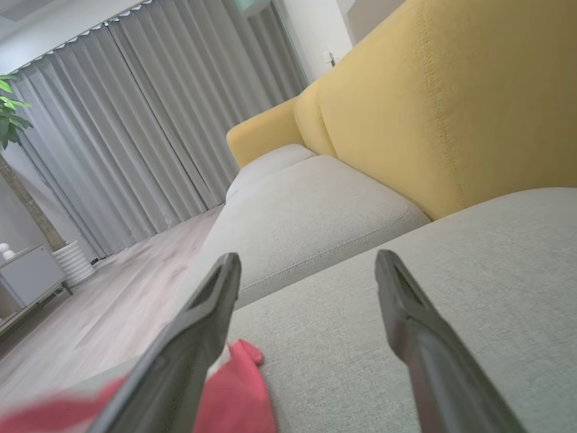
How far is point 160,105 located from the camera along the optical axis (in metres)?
3.51

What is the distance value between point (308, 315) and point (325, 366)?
0.09 m

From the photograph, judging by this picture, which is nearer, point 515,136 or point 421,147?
point 515,136

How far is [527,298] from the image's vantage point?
250 millimetres

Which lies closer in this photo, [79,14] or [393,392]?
[393,392]

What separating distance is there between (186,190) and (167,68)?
3.992 ft

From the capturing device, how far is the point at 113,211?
3728 mm

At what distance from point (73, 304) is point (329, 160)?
7.529 feet

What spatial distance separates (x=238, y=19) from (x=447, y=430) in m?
3.88

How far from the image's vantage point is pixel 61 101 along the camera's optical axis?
345.9 centimetres

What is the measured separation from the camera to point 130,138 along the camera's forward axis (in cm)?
357.0

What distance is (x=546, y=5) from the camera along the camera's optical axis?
478 mm

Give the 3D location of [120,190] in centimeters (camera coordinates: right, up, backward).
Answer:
(-179.5, 27.3, -368.3)

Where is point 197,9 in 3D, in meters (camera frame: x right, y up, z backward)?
(-0.870, 1.988, -3.337)

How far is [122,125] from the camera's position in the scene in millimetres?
3539

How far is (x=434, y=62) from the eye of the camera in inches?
20.21

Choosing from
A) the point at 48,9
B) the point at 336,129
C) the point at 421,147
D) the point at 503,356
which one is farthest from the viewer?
the point at 48,9
